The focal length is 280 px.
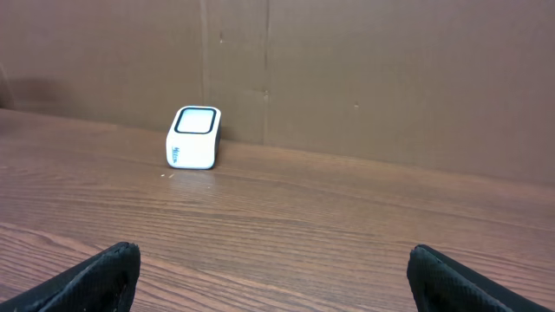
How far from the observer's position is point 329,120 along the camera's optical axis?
60.0 centimetres

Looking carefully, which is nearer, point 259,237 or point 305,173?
point 259,237

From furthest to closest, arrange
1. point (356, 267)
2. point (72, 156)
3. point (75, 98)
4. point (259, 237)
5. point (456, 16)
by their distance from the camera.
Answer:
point (75, 98), point (72, 156), point (456, 16), point (259, 237), point (356, 267)

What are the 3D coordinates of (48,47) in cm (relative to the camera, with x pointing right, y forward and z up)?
(-57.1, 70.1, 27.1)

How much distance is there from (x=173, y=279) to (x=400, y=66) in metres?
0.511

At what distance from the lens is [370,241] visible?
0.380 m

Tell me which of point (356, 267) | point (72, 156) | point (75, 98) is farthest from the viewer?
point (75, 98)

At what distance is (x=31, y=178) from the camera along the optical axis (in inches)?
18.60

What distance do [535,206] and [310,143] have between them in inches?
16.40

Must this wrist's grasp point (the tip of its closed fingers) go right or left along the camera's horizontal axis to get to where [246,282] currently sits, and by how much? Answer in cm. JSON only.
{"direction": "left", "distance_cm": 3.1}

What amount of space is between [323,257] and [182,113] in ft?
1.269

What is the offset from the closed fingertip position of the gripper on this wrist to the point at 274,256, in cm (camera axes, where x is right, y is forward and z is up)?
(0.0, 25.1, -9.0)

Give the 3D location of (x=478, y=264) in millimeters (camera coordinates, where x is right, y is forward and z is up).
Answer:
(256, 351, -139)

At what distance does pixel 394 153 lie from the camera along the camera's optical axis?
0.597m

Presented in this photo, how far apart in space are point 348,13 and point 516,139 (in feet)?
1.312

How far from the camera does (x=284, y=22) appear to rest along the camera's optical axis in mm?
544

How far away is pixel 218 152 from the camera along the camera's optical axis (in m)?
0.604

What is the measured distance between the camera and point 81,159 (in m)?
0.540

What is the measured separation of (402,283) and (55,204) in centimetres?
48.4

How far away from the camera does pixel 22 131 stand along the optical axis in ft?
2.140

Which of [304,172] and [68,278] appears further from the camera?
[304,172]

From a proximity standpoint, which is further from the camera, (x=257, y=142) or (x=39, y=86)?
(x=39, y=86)

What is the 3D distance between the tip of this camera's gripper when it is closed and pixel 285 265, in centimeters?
25.7

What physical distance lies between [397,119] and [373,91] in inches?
3.00

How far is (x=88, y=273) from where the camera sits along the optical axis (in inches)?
2.79

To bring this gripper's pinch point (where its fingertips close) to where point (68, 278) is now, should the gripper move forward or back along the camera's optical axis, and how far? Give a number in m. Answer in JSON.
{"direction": "back", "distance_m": 0.028}

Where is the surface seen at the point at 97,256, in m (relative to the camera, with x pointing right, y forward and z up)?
(-0.050, 0.079, -0.029)
